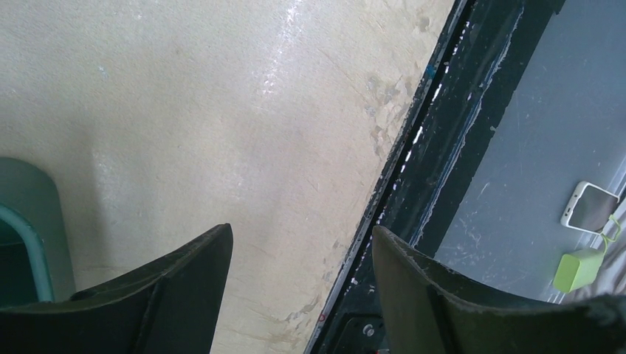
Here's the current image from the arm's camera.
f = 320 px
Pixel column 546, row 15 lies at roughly thirty-five centimetres from the camera.
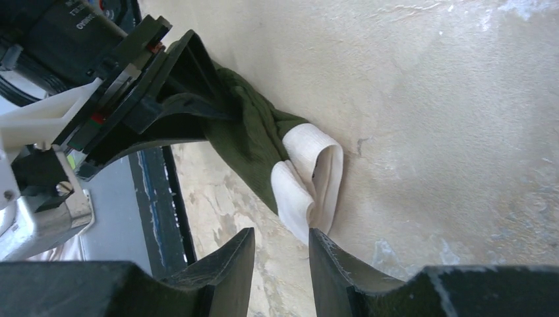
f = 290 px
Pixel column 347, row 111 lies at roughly nineteen centimetres from the camera.
